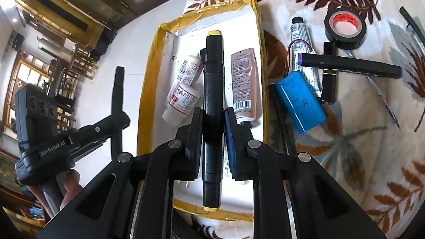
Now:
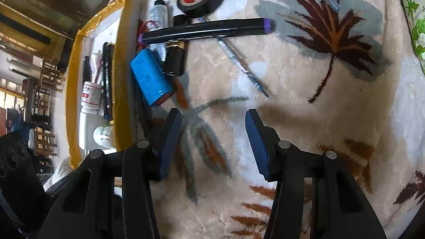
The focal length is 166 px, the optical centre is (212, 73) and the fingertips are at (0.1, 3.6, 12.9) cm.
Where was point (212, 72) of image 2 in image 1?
[362, 104]
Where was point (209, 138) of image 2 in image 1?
[355, 161]
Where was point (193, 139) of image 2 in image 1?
[341, 162]
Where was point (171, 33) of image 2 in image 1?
[335, 62]
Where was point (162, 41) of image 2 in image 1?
[321, 67]
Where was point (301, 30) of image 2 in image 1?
[412, 79]
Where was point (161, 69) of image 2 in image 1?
[315, 95]
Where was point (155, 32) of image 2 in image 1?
[316, 56]
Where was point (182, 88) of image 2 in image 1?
[334, 116]
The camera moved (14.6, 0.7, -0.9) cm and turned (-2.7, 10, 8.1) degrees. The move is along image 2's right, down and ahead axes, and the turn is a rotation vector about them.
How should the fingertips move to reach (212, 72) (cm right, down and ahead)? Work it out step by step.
In image 1: (362, 104)
Lens distortion: too large to triangulate
Estimated depth ≈ 16.3 cm
Right of the camera = (x - centre x) · depth / focal length = (212 - 212) · 16.3 / 166 = 0.0 cm
Down from the camera = (y - centre y) · depth / focal length = (72 - 73) · 16.3 / 166 = -0.1 cm
From the fingertips = (right, down, depth) - fingertips = (0.0, -0.1, 16.3) - (0.1, 3.6, 12.9) = (-0.1, -3.7, 3.4) cm
Between the fingers? no
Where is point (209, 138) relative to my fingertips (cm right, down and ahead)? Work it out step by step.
In image 1: (355, 161)
Lens distortion: too large to triangulate
Estimated depth ≈ 14.6 cm
Right of the camera ≈ -0.2 cm
Down from the camera ≈ 6.0 cm
From the fingertips = (right, down, depth) - fingertips = (-0.2, 6.0, 14.6) - (0.1, 3.6, 12.9) = (-0.3, 2.4, 1.7) cm
Between the fingers? no
